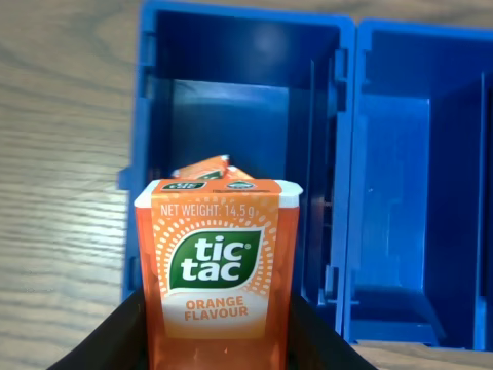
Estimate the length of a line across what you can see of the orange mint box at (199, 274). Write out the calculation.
Real span ≈ 3.4 cm
Edge pixels: (143, 274), (291, 274)
Span in pixels = 291 − 143 = 148 px
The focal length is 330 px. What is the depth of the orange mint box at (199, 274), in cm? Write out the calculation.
Depth = focal length × real span ÷ span in pixels = 330 × 3.4 ÷ 148 = 7.6 cm
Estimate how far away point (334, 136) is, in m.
0.160
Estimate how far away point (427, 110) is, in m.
0.243
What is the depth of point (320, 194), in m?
0.168
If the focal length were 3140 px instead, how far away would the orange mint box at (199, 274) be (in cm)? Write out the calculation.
Depth = focal length × real span ÷ span in pixels = 3140 × 3.4 ÷ 148 = 72.1 cm
